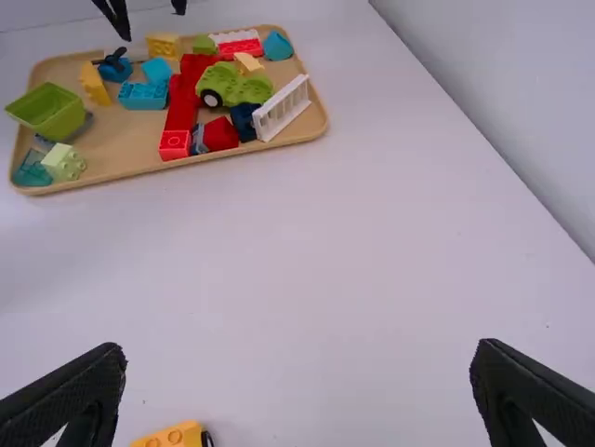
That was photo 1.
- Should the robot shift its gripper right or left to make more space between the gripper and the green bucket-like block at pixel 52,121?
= right
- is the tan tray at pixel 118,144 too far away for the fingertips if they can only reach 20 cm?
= Yes
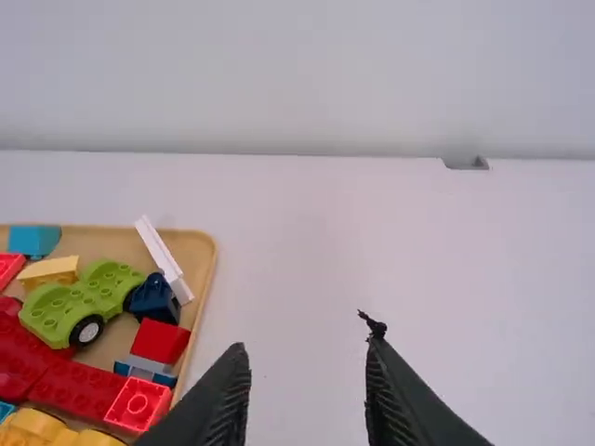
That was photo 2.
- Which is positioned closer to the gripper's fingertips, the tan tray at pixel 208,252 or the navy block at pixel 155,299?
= navy block
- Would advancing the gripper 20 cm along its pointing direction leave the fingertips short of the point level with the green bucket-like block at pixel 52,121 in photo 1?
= Yes
